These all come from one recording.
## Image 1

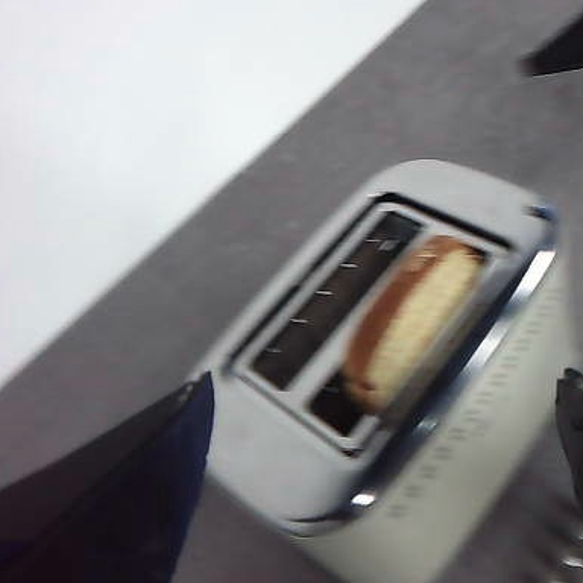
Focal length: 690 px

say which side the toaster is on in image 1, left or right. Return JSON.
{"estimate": "right"}
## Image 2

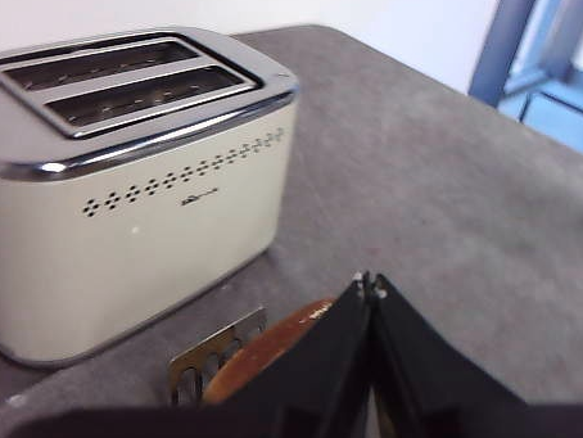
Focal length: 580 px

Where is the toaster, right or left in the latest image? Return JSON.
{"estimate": "left"}
